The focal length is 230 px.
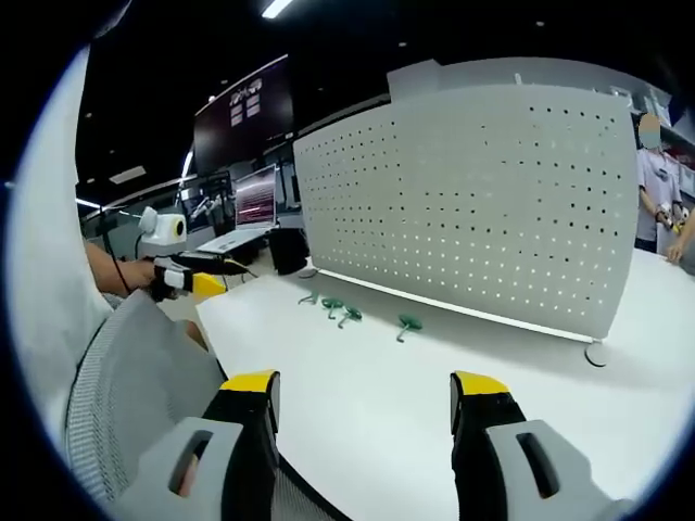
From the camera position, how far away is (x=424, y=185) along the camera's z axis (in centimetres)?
34.7

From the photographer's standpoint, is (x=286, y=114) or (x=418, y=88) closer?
(x=286, y=114)

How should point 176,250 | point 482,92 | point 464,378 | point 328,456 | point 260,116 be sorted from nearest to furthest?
point 464,378, point 328,456, point 482,92, point 176,250, point 260,116

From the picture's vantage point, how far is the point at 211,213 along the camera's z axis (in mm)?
3953

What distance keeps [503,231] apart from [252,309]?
51.8 centimetres

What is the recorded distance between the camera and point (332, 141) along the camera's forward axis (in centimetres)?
44.2

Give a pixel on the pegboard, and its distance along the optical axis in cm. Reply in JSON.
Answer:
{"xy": [489, 195], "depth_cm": 28.2}

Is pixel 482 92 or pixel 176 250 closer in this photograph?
pixel 482 92

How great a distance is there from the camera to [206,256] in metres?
0.33

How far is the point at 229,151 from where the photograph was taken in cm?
72.6

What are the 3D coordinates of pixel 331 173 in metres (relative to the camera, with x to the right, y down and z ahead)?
(-0.064, -0.209, 0.478)

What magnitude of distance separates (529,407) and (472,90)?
0.42 m

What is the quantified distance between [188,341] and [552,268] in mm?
570

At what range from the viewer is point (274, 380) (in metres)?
0.09

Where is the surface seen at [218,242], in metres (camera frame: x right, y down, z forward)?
(-0.577, -0.101, 0.803)

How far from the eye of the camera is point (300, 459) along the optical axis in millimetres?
166

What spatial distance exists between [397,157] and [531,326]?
1.187 feet

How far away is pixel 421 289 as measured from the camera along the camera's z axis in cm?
42.5
